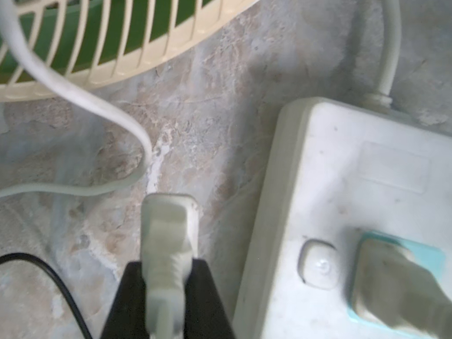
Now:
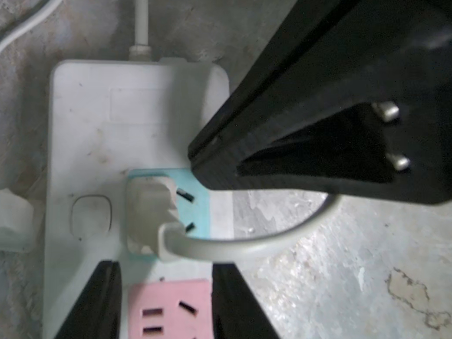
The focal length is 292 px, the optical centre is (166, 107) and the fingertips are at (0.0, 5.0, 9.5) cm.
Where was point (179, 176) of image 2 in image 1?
[419, 252]
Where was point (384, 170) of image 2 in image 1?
out of view
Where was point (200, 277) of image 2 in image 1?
out of view
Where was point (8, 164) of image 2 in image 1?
[211, 172]
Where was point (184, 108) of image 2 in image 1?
[437, 182]
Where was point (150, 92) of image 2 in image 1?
[404, 155]
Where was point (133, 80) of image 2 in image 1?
[389, 137]
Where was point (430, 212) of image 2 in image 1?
out of view
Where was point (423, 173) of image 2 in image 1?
out of view
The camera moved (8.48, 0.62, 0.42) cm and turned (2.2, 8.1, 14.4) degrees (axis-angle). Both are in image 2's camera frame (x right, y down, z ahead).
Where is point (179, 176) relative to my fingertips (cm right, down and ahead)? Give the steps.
In image 1: (419, 252)
Lens distortion: small
Corrected for the turn = (419, 252) rotated by (-2.2, -8.1, -14.4) degrees = (383, 193)
Parallax in x = 383 - 179 = 204 px
Pixels from centre = 383 - 166 = 217 px
Depth = (focal length × move right - pixels from centre × move ahead) / parallax = (292 × 8.48 - 217 × 0.42) / 204 = (2476.16 - 91.14) / 204 = 2385.02 / 204 = 11.7 cm
Right of the camera ≈ 0.5 cm
Down from the camera ≈ 2.6 cm
From the fingertips = (right, down, depth) - fingertips = (0.5, 2.6, 11.7) - (0.0, 5.0, 9.5) = (0.5, -2.4, 2.2) cm
Between the fingers? no
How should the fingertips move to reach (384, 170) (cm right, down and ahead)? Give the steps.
In image 1: out of view, so can't triangulate
Estimated depth ≈ 9.4 cm
Right of the camera = (x - centre x) × depth / focal length = (384 - 166) × 9.4 / 292 = 7.0 cm
Down from the camera = (y - centre y) × depth / focal length = (170 - 107) × 9.4 / 292 = 2.0 cm
From the fingertips = (right, down, depth) - fingertips = (7.0, 2.0, 9.4) - (0.0, 5.0, 9.5) = (7.0, -3.0, -0.1) cm
Between the fingers? no
